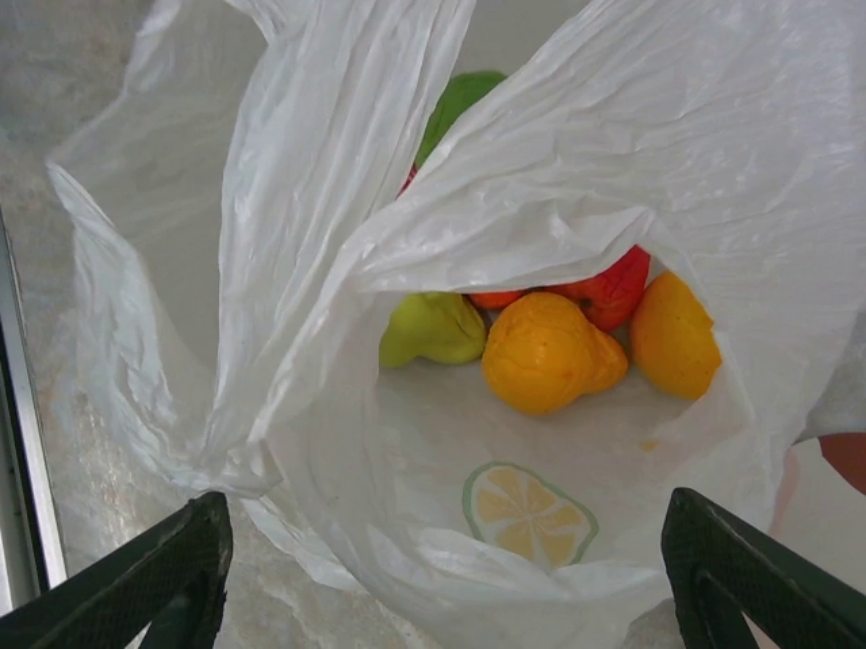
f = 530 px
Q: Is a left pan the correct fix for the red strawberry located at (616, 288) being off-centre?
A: no
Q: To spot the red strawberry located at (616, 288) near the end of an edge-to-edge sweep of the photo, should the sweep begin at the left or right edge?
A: left
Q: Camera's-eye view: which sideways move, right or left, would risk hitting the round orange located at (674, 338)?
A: right
